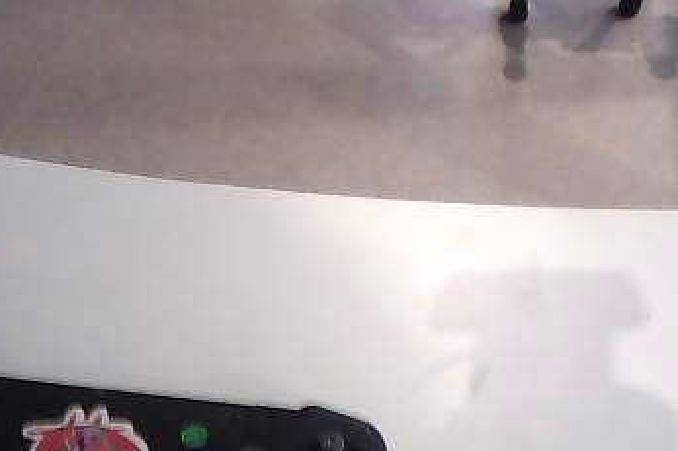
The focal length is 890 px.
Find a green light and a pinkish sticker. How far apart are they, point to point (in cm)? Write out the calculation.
Green light: pixel (194, 434), depth ≈ 32.8 cm
Pinkish sticker: pixel (94, 448), depth ≈ 32.4 cm
Difference across the image ≈ 3.6 cm
Depth difference = 32.8 - 32.4 = 0.4 cm
Straight-line distance = √(difference across the image² + depth difference²) = √(3.6² + 0.4²) = 3.6 cm
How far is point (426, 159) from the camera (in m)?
1.550
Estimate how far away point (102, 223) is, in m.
0.445
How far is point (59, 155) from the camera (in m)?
1.586
